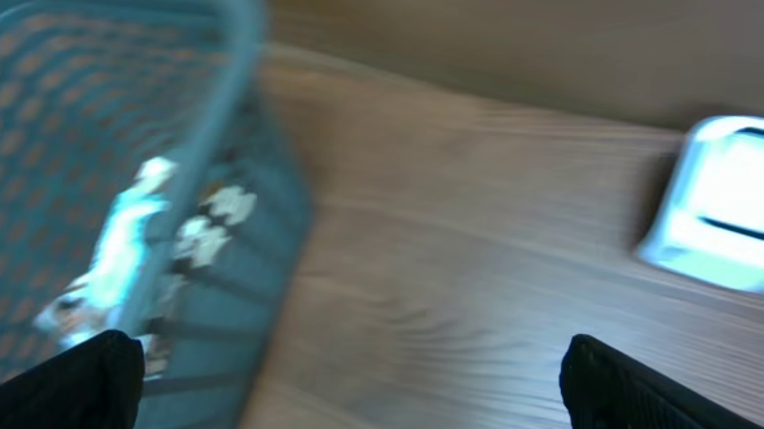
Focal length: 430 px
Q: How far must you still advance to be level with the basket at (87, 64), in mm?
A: approximately 355 mm
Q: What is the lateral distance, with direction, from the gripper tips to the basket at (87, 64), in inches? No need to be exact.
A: 10 in to the left
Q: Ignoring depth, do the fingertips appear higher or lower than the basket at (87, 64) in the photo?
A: lower
